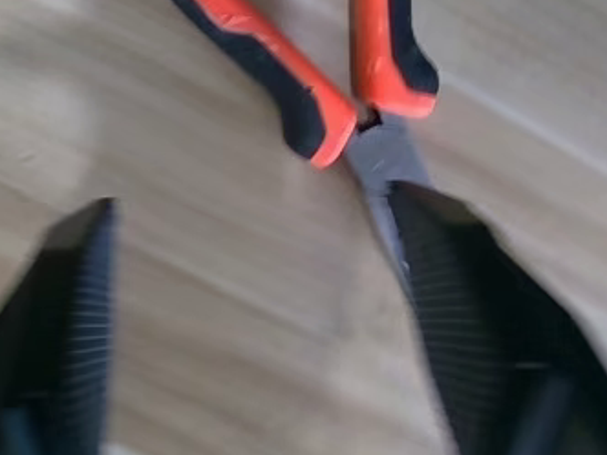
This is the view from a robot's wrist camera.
Find the distance between the orange-and-black-handled pliers at x=229, y=11 and the camera.

Around 167 millimetres

Estimate the camera's range to the spot at pixel x=481, y=273.

Around 107 millimetres

For the log: distance between the orange-and-black-handled pliers at x=229, y=11 and the spot at pixel x=222, y=74?

Around 25 millimetres

Quick check: how far is the spot at pixel x=593, y=117 from the spot at pixel x=136, y=35?

Around 128 millimetres

Are the camera and the spot at pixel x=41, y=117 separated by more than 80 millimetres? Answer yes or no.

Yes

Checking: how far is the spot at pixel x=324, y=382 from my camera right now?

Around 221 millimetres

What's the distance from my viewpoint to the spot at pixel x=593, y=117?

Around 209 millimetres

Depth of the spot at pixel x=136, y=35 from the viewer?

Around 182 millimetres

